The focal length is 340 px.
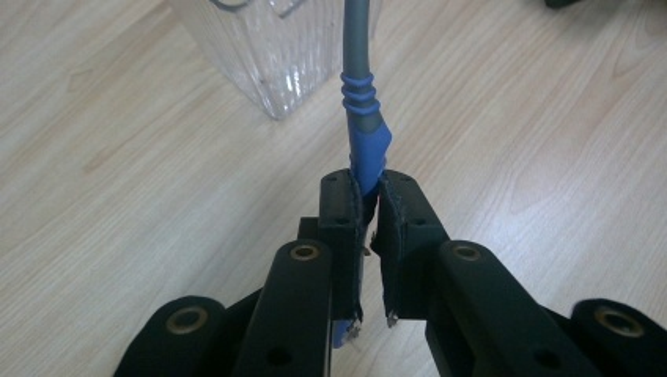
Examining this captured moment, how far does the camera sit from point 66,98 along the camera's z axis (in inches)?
9.21

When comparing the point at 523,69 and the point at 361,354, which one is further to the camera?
the point at 523,69

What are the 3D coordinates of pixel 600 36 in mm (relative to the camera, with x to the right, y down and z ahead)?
(192, -110, 244)

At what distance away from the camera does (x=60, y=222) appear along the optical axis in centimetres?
21.3

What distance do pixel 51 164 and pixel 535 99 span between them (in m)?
0.33

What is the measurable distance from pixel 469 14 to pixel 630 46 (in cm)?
11.5

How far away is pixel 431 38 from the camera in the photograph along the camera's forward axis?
0.799 feet

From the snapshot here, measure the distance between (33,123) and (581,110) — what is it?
37.1 cm

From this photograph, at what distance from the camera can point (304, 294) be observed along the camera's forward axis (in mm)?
61

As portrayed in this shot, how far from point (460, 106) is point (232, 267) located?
0.18m

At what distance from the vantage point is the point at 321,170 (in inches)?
8.63

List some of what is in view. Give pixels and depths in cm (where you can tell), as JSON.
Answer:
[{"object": "toothbrush", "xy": [362, 118], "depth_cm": 8.8}, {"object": "counter", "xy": [118, 157], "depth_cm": 22.3}, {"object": "ribbed clear container", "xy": [271, 52]}]

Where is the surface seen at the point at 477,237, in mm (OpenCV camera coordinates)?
(88, 30, 208)

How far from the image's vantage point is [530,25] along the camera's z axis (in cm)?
24.6

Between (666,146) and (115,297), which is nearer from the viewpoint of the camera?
(115,297)

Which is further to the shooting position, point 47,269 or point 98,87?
point 98,87

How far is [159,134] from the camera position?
0.744ft

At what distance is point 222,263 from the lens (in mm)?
205
